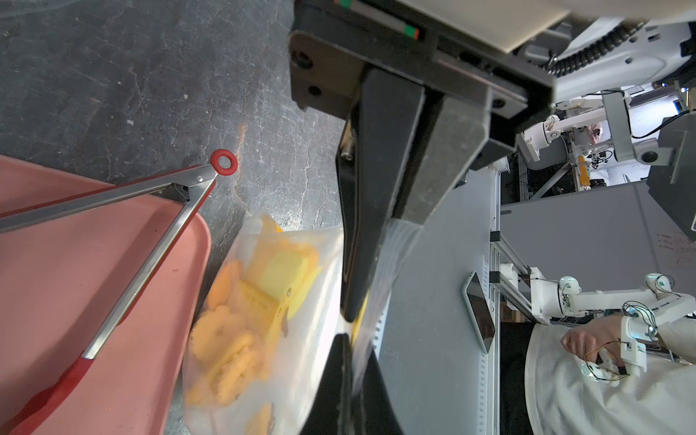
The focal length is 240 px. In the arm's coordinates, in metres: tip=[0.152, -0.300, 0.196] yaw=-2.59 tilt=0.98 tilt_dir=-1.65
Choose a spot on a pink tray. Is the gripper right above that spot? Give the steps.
Pink tray: at (71, 260)
Where the gripper would land: (232, 313)
Error right in the picture ≈ -0.102 m
Error up in the picture ≈ 0.038 m
Picture right, in the arm's axes = (cos(yaw), sin(yaw)) = (cos(-2.59), sin(-2.59)) = (-0.852, -0.524)
Picture up, in the arm's axes = (-sin(yaw), cos(yaw)) = (0.524, -0.852)
Move = error right × picture right + error up × picture up = -0.102 × (-0.852, -0.524) + 0.038 × (0.524, -0.852) = (0.107, 0.021) m
New position = tip + move = (0.152, -0.300) + (0.107, 0.021) = (0.259, -0.279) m
Length of the move = √(0.107² + 0.021²) = 0.109 m
Lined up (within 0.02 m)? 0.109 ≥ 0.02, so no
